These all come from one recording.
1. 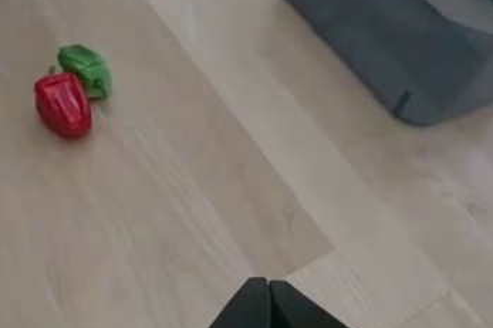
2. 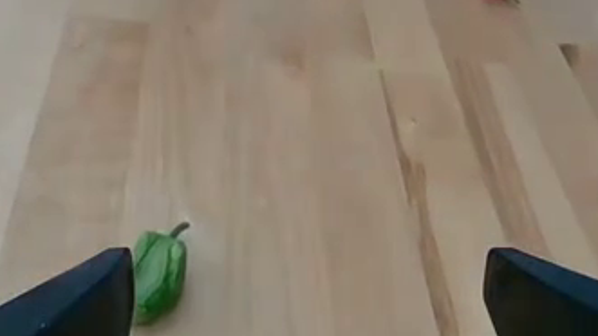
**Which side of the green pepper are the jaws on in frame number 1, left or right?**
right

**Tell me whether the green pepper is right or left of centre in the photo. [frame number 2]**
left

